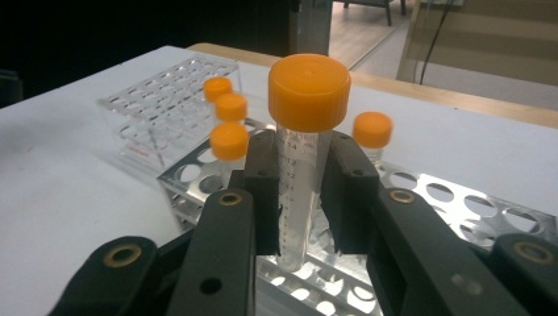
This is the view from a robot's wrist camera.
Question: How distant is point (288,237) from the metal rack at (461,203)?
A. 0.065 m
B. 0.138 m
Answer: B

Question: How far away from the viewer does point (342,289) sit?
A. 0.288 m
B. 0.165 m
Answer: B

Question: Let me know the depth of the metal rack at (461,203).
A. 0.183 m
B. 0.103 m
Answer: A

Question: What is the Euclidean distance between point (283,82) and point (494,58)?
A. 1.621 m
B. 2.775 m
Answer: A

Question: Would you say point (336,28) sits under 4 m away from the camera?
A. No
B. Yes
Answer: B

Question: Please compute the straight-line distance between point (32,117) and point (336,28).
A. 1.683 m
B. 3.160 m
Answer: B

